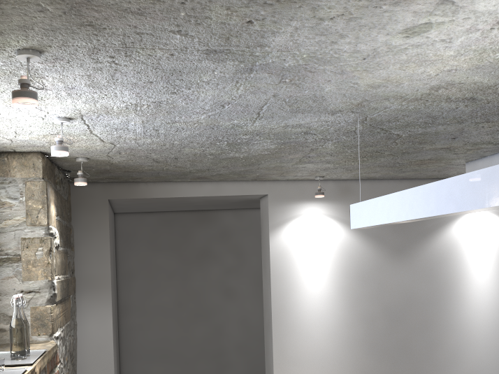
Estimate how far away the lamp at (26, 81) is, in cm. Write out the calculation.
Edges: (32, 49), (26, 105)
Physical size ≈ 16.9 cm
Apparent size = √((32 − 26)² + (105 − 49)²) = 56 px
Focal length ≈ 620 px
Distance from the camera = focal length × physical size / apparent size = 620 × 16.9 / 56 = 187.1 cm
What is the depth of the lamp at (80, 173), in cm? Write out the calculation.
Edges: (81, 157), (80, 186)
Physical size ≈ 17.6 cm
Apparent size = √((81 − 80)² + (186 − 157)²) = 29 px
Distance from the camera = focal length × physical size / apparent size = 620 × 17.6 / 29 = 376.3 cm
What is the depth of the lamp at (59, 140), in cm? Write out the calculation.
Edges: (62, 116), (59, 157)
Physical size ≈ 17.7 cm
Apparent size = √((62 − 59)² + (157 − 116)²) = 41 px
Distance from the camera = focal length × physical size / apparent size = 620 × 17.7 / 41 = 267.7 cm
